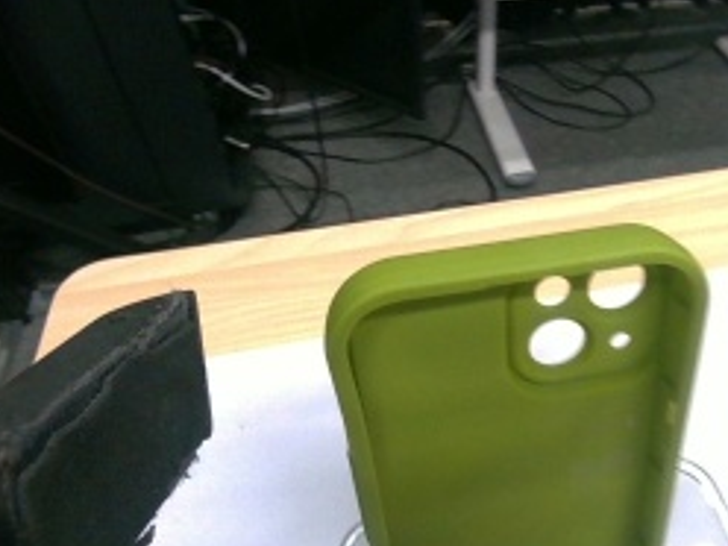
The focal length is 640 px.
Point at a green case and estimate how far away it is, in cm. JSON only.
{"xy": [515, 438], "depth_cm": 14.9}
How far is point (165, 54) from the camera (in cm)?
104.3
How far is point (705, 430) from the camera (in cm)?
26.2
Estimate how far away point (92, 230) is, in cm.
116.5
